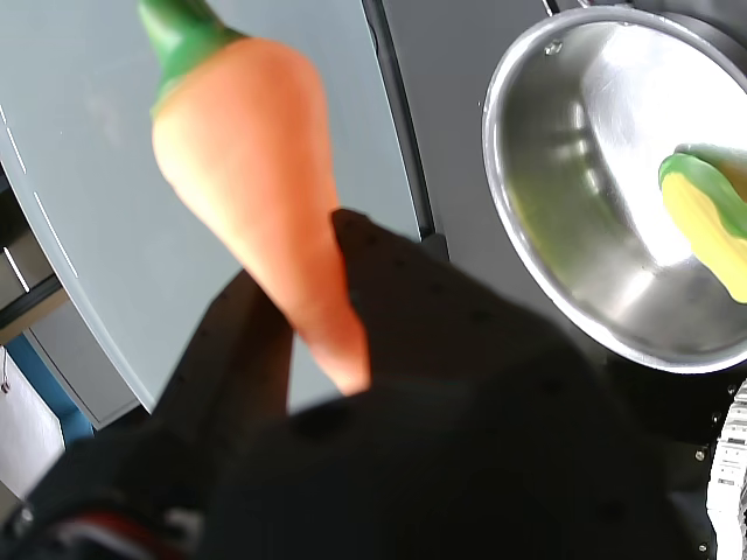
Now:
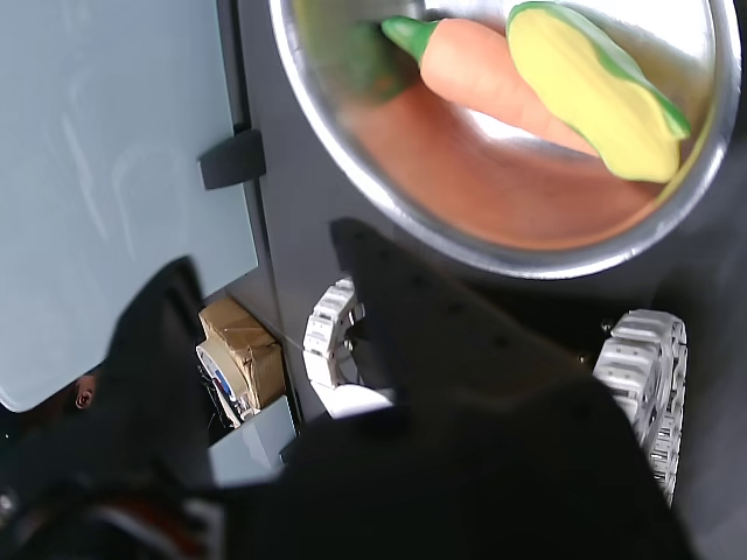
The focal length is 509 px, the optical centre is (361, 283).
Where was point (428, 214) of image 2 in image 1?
[609, 326]
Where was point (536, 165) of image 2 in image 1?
[677, 275]
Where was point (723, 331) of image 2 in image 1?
out of view
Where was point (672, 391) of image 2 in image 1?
out of view
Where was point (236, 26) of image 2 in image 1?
[413, 142]
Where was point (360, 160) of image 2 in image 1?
[558, 287]
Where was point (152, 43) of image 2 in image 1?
[341, 163]
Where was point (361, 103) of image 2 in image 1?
[553, 240]
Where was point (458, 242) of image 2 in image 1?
[630, 347]
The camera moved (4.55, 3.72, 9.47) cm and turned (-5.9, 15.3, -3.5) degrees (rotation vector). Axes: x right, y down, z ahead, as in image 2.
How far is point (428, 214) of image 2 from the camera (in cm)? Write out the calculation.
In image 1: (609, 326)
Lens distortion: too large to triangulate
Estimated depth ~ 24.2 cm
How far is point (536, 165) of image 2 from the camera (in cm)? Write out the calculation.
In image 1: (677, 275)
Lens distortion: too large to triangulate
Estimated depth ~ 26.0 cm
